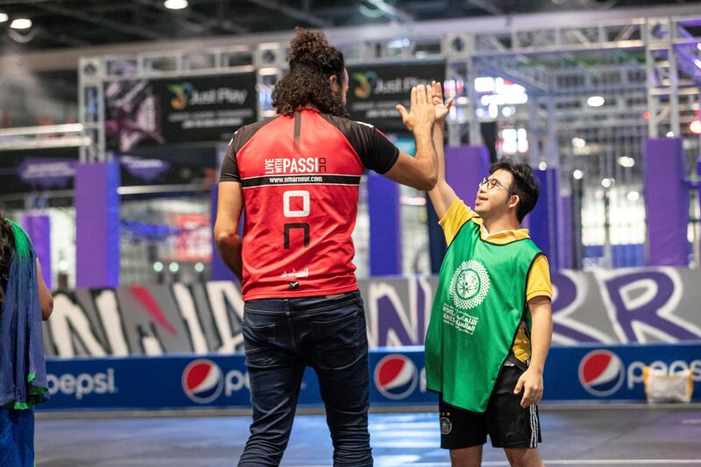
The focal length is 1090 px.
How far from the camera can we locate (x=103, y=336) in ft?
41.7

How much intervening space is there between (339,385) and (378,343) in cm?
880

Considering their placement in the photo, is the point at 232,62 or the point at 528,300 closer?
the point at 528,300

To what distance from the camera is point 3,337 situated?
3.93 meters

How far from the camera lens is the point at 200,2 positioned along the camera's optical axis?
78.0 feet

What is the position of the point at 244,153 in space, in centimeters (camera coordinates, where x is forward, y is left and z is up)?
(355, 34, 26)

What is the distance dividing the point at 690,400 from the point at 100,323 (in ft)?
21.8

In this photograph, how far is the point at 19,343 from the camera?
3.97 metres

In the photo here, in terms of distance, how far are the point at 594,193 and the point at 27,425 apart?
20213mm

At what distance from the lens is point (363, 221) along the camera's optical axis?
1131 inches

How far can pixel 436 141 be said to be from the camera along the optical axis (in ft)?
13.0

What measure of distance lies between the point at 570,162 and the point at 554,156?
226 cm

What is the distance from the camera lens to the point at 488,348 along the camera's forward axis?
12.8 ft

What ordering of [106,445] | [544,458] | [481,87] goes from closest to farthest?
1. [544,458]
2. [106,445]
3. [481,87]

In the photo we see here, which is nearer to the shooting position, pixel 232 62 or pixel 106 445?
pixel 106 445

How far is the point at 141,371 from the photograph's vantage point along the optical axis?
1138 centimetres

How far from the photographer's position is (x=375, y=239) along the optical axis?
15391 mm

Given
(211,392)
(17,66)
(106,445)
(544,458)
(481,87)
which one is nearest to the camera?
(544,458)

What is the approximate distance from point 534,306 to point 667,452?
3.69 meters

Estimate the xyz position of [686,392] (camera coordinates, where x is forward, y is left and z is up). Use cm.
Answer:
(1009, -310, -147)

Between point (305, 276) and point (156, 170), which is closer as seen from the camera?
point (305, 276)

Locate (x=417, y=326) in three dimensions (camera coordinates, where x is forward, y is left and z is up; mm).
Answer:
(12297, -754, -1045)

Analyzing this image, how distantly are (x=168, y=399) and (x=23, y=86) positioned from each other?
18.3m
